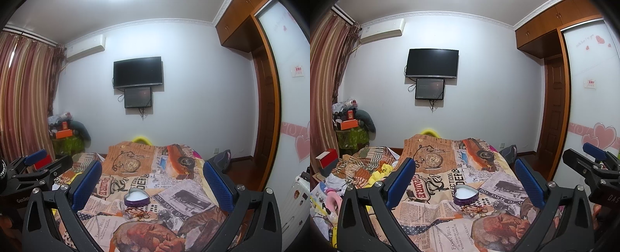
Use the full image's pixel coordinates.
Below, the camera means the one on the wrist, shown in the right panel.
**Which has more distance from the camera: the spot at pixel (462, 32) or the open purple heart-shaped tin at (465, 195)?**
The spot at pixel (462, 32).

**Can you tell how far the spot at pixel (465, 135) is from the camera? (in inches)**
71.3 in.

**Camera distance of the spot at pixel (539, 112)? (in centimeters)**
204.8 cm.

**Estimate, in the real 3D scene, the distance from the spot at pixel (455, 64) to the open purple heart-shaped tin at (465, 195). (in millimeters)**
1580 mm.

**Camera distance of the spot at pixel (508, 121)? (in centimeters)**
192.8 cm.

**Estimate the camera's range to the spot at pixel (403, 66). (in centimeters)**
141.0 cm.

